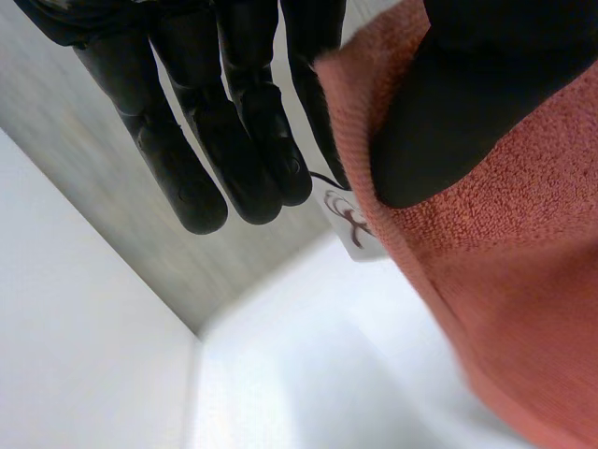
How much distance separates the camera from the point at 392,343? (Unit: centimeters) 43.8 cm.
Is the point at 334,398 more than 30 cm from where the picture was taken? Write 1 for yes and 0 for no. 1
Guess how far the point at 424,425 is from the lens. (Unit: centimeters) 32.4 cm.
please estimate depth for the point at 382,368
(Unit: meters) 0.415 m.
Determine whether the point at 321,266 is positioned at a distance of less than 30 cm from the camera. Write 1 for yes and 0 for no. 0
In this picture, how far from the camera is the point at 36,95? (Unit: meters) 0.554 m.
